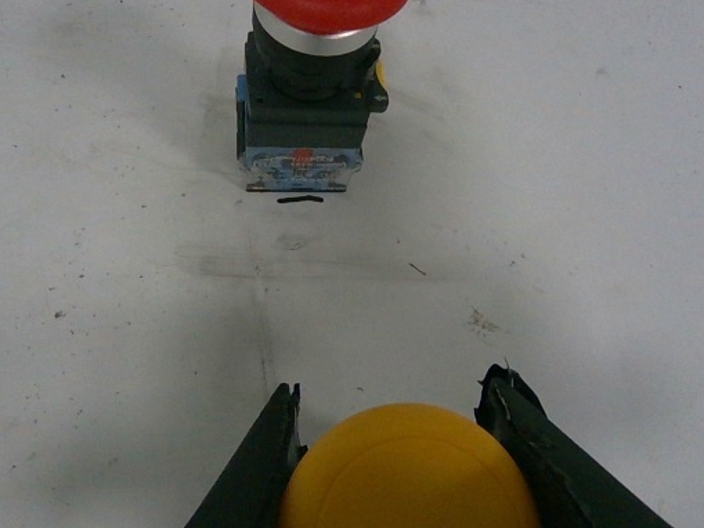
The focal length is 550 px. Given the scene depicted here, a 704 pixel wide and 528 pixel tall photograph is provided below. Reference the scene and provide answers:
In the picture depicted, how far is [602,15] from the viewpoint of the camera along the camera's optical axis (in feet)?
0.779

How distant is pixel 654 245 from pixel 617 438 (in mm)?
71

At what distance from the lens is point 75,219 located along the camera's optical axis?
15.9cm

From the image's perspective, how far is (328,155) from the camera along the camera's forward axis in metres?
0.159

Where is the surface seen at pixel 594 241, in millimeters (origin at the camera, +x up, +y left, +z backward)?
(8, -82, -191)

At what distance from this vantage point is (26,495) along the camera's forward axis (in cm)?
12.9

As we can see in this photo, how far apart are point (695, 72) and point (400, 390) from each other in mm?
189

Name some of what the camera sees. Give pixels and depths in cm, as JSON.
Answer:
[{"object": "red-capped button", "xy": [310, 67], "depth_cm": 12.7}]

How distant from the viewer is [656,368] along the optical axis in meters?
0.176

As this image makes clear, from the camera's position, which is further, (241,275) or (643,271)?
(643,271)

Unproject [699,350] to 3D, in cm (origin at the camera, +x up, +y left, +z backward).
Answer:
(-2.8, -11.1, -18.1)

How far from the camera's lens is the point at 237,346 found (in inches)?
6.05

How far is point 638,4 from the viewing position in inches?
9.64

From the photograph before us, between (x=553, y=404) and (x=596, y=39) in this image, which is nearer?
(x=553, y=404)

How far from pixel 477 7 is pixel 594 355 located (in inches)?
5.70

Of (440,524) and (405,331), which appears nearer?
(440,524)

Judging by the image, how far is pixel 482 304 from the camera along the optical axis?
0.173m
